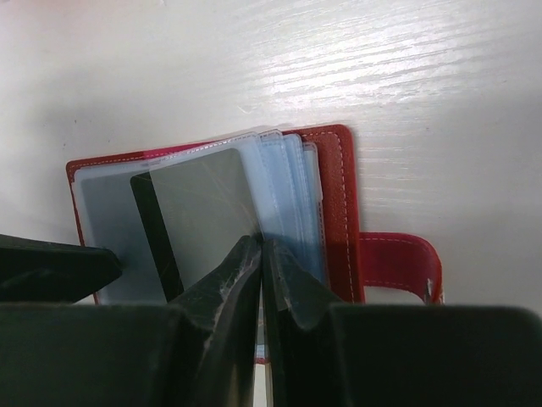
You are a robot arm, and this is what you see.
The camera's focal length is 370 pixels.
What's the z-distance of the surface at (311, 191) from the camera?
136 mm
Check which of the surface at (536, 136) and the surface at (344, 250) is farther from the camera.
The surface at (344, 250)
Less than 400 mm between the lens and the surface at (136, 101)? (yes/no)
Yes
